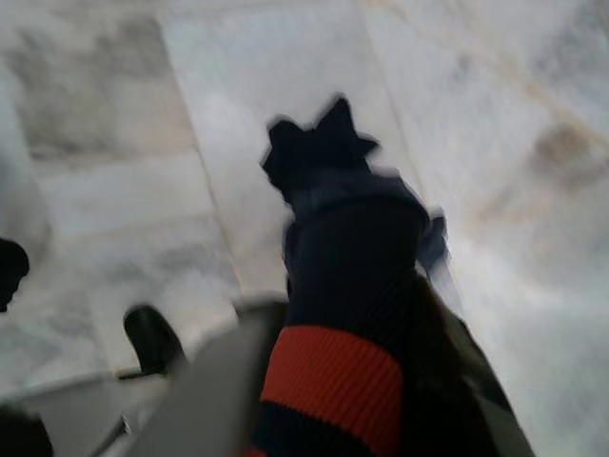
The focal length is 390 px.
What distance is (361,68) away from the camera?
0.614 metres

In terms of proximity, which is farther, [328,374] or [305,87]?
[305,87]

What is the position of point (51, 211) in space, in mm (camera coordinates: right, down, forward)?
(-449, -24, 677)

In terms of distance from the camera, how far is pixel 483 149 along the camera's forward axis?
0.596 meters

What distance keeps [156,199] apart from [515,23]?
63.8 centimetres

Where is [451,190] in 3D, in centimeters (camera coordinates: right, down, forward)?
(22.7, -5.4, 60.2)

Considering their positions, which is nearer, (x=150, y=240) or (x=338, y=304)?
(x=338, y=304)

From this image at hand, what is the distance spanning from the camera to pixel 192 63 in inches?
25.47

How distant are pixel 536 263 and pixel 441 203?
17.0cm

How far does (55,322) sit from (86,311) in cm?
6.2

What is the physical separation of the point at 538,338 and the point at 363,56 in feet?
1.694

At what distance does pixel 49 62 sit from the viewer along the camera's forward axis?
0.683 meters

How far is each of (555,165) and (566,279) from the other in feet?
0.574

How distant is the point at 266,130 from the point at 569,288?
0.528 meters

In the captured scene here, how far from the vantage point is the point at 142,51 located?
0.660m

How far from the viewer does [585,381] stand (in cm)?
58.4

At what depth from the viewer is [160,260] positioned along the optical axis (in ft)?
2.130

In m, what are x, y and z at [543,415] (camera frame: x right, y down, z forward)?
(0.364, 0.291, 0.592)

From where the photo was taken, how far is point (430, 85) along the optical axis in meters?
0.603

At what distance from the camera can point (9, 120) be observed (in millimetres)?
692

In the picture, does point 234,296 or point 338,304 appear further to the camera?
point 234,296
